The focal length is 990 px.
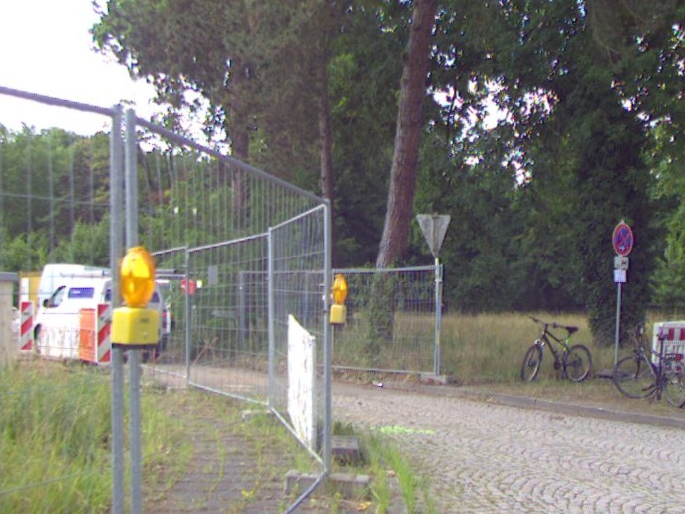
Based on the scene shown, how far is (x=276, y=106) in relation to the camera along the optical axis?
18.3m

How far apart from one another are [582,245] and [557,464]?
15.9 meters

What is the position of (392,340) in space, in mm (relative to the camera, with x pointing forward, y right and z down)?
(20690, 1043, 1700)

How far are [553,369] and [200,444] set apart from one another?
36.0 ft

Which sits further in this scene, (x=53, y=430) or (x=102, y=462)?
(x=102, y=462)

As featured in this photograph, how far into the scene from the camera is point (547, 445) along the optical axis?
10.0 metres

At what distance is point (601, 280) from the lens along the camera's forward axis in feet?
77.4

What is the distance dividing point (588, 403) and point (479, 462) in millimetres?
6045

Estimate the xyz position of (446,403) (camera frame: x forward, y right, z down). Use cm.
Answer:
(1370, 144, 197)

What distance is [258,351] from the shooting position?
71.9ft

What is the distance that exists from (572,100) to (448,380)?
9304 mm

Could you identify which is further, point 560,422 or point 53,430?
point 560,422

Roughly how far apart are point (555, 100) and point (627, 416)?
1040 centimetres

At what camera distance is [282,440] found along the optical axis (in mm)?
8703

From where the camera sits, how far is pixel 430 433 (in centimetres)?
1021

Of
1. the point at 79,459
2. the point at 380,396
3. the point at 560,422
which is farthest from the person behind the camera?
the point at 380,396

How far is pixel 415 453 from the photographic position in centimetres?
871

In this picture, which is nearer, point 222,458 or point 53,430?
point 53,430

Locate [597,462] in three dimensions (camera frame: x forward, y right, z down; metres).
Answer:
(9.05, 2.34, 1.81)

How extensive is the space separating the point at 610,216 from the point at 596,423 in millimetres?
10565

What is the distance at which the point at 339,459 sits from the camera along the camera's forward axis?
788cm

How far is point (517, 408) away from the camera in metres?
13.6

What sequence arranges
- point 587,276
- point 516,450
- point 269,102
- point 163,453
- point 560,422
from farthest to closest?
point 587,276
point 269,102
point 560,422
point 516,450
point 163,453
